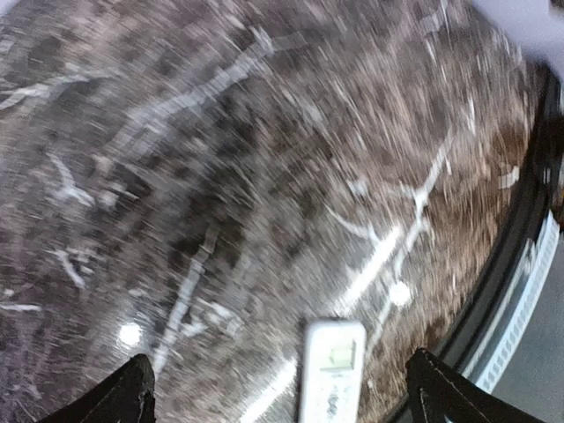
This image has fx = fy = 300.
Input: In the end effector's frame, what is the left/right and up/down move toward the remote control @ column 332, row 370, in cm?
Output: Shift 4.4 cm to the right and 11.7 cm down.
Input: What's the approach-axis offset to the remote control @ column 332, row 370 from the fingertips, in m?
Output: 0.085 m forward.
